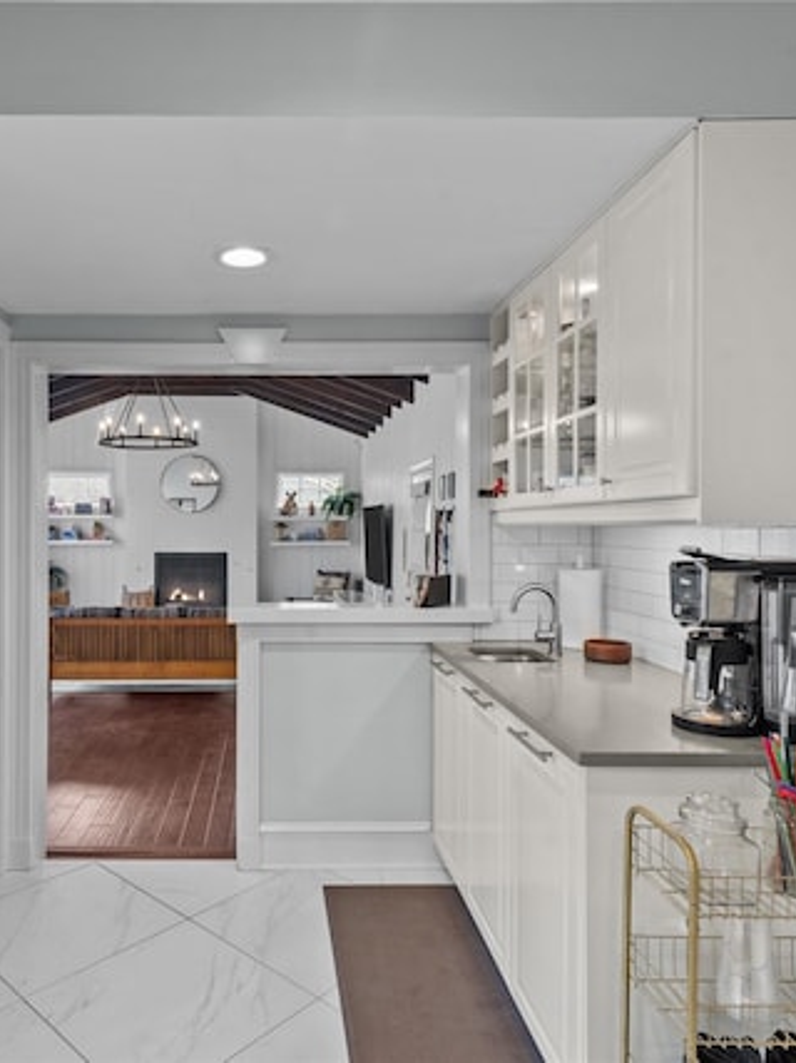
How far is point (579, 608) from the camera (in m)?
3.508
